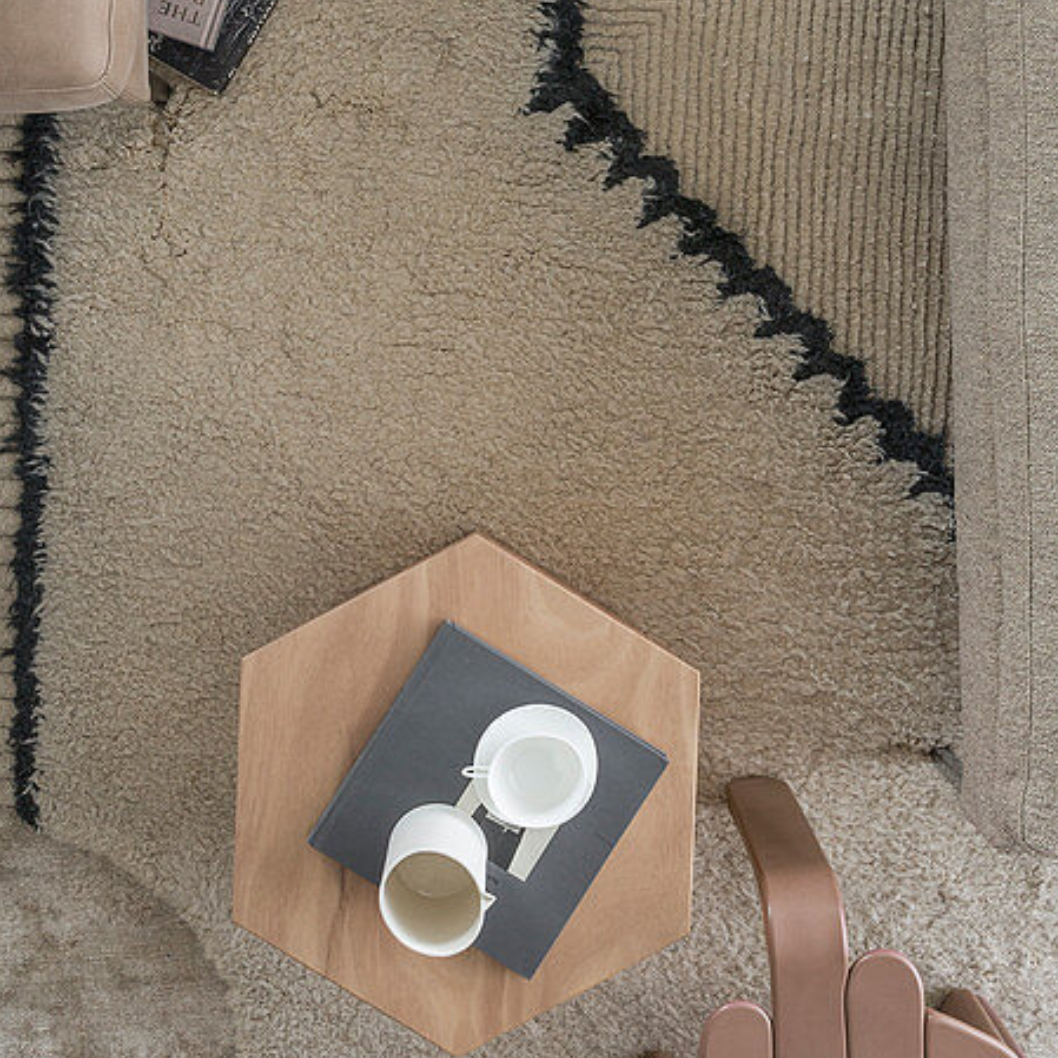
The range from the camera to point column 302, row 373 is 7 ft.
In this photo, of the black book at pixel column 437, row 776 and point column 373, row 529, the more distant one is point column 373, row 529.
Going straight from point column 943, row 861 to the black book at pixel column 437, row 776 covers 2 ft.
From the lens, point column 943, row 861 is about 7 ft away.
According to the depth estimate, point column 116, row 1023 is 7 ft from the camera.
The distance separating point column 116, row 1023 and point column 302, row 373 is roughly 2 ft.
